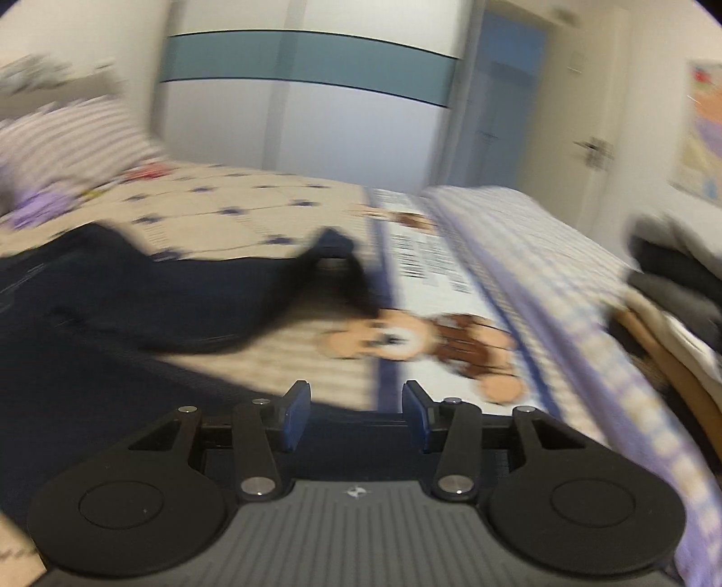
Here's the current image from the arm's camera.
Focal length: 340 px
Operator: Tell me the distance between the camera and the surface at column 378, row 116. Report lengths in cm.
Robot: 147.8 cm
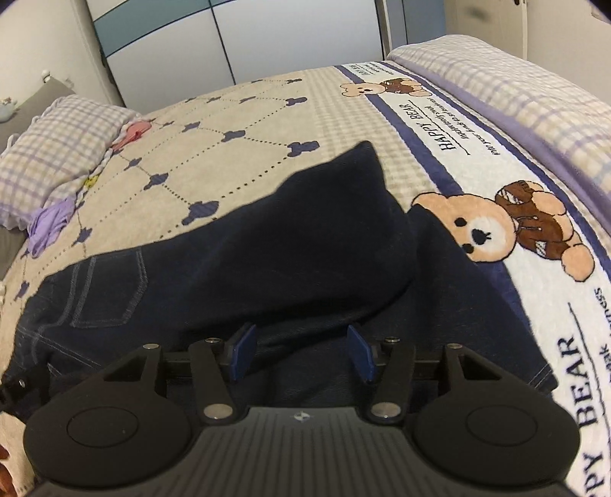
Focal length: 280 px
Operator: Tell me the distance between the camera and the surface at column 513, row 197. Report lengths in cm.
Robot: 27.8 cm
